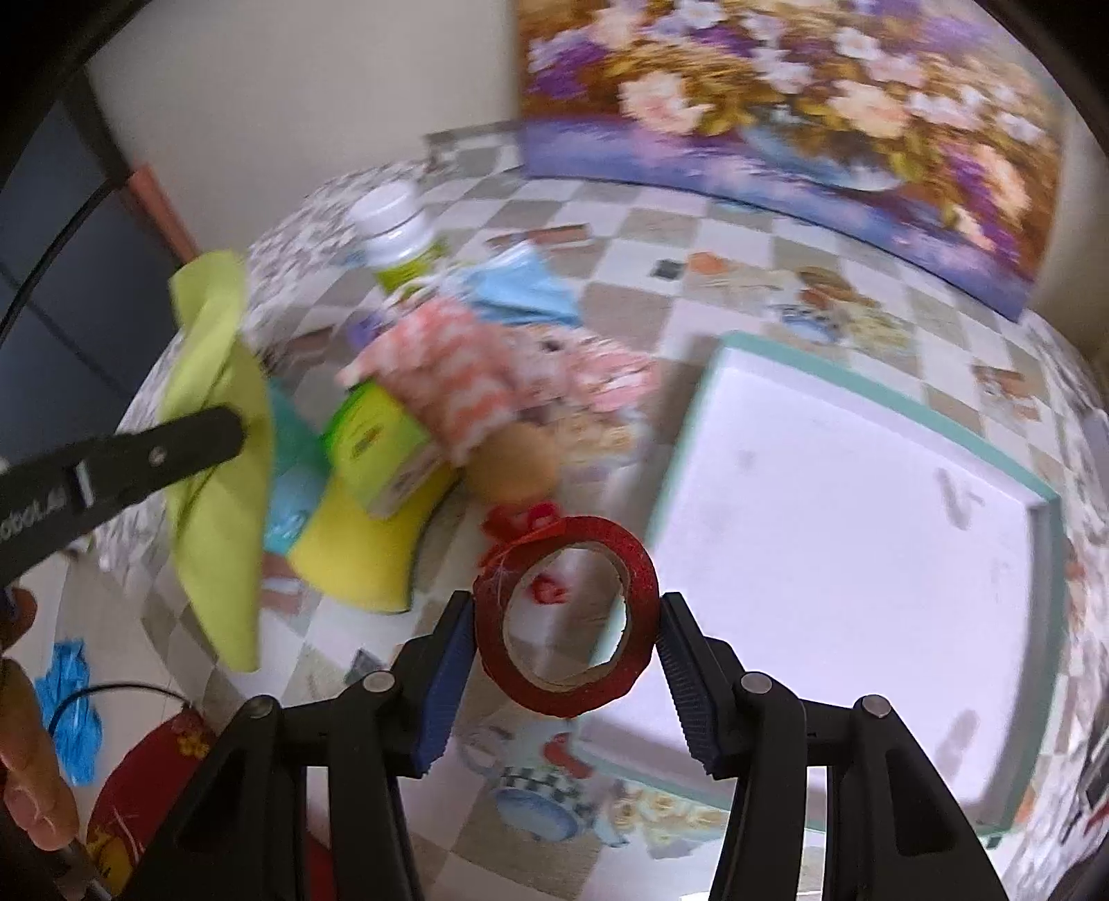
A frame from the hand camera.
Input: Does the width of the red tape roll exceed 2.5 cm? Answer yes or no.
Output: Yes.
Input: Going by the photo, to move the red tape roll to where the cloth at pixel (217, 511) is, would you go right or left?
Output: Left.
Input: To get to the red tape roll, what vertical direction in the photo does the cloth at pixel (217, 511) need to move in?
Output: Down.
